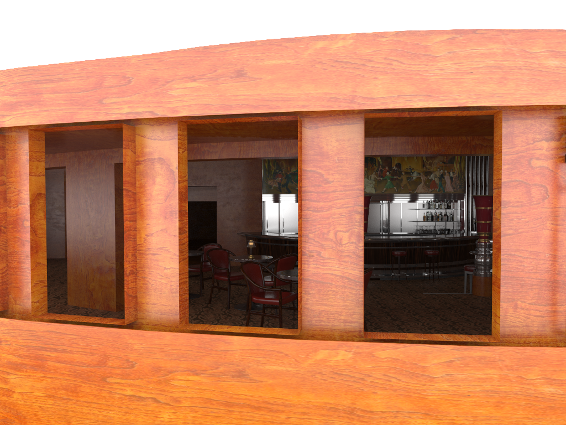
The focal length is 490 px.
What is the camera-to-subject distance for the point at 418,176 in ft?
49.6

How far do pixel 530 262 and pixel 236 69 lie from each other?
229 cm

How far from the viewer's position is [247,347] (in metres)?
3.24

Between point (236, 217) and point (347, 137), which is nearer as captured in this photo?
point (347, 137)

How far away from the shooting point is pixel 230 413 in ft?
10.8

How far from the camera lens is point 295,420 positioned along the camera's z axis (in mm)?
3183

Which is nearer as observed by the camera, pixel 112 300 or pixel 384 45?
pixel 384 45

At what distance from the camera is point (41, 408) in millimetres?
3686

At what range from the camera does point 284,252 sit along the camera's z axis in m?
13.2

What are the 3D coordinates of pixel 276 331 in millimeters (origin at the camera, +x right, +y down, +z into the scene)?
(-43, 760, 3334)

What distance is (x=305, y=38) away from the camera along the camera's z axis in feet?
19.3

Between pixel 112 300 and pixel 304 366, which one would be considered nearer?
pixel 304 366

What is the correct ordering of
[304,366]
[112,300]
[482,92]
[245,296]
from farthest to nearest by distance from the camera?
[245,296] → [112,300] → [304,366] → [482,92]

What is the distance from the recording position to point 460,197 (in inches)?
594

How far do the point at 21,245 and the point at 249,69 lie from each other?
2392 millimetres

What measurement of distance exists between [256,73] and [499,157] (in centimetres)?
163

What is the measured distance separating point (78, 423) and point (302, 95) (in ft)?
9.30

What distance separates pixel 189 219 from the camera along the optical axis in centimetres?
2748

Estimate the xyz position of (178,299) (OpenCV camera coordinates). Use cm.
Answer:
(-76, 59, 357)

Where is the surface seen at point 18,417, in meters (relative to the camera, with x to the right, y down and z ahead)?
(-2.03, 1.52, 3.76)

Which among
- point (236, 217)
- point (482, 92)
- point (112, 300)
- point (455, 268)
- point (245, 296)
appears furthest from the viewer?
point (236, 217)

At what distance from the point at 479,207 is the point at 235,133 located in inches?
179

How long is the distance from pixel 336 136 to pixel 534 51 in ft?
4.23
